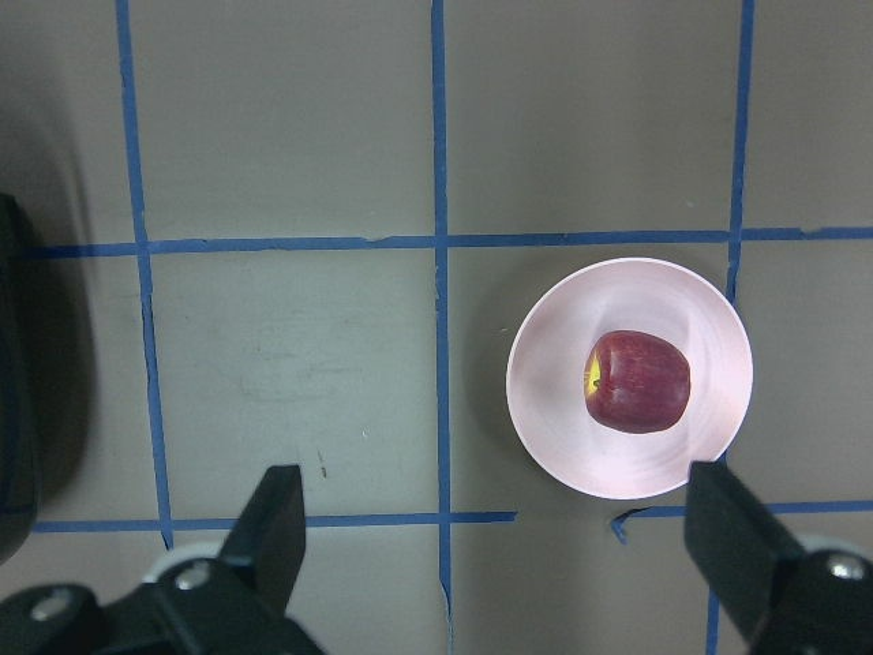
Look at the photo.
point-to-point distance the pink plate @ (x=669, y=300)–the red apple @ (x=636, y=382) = 9.9 centimetres
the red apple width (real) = 7.6 centimetres
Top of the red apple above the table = 8.1 centimetres
